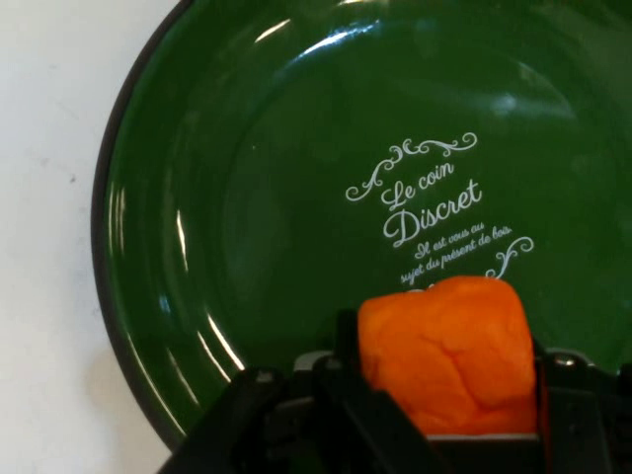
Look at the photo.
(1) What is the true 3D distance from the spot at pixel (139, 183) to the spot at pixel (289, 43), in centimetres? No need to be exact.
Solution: My estimate is 8 centimetres.
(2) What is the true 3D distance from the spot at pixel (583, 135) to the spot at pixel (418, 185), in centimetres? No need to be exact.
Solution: My estimate is 6 centimetres.
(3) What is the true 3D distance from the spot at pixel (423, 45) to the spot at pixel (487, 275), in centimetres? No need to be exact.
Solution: My estimate is 9 centimetres.
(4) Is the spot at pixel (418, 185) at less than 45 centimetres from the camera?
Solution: Yes
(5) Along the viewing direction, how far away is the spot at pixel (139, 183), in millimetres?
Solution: Around 202 millimetres.
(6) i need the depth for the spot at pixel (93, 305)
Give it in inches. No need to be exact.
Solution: Roughly 9 inches.
